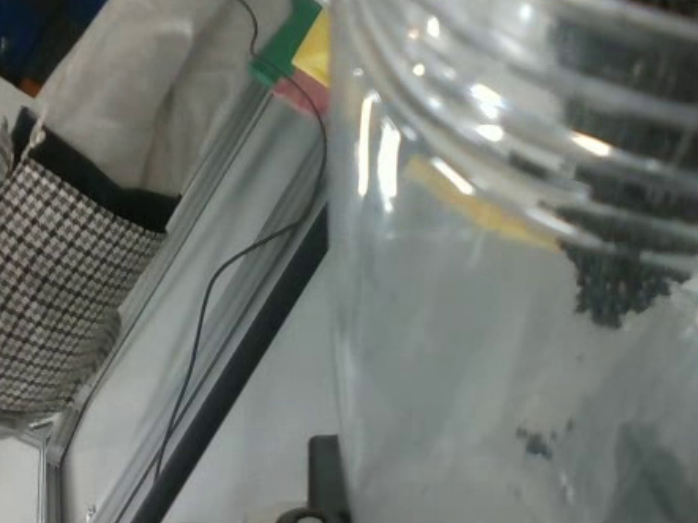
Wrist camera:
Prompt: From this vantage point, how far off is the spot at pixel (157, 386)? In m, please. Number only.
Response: 2.38

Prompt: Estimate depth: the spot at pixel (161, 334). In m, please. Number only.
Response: 2.60

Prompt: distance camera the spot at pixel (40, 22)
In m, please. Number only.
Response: 2.36

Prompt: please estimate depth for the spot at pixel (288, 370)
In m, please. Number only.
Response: 1.77

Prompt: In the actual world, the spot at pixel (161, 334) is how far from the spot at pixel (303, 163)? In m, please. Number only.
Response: 0.63

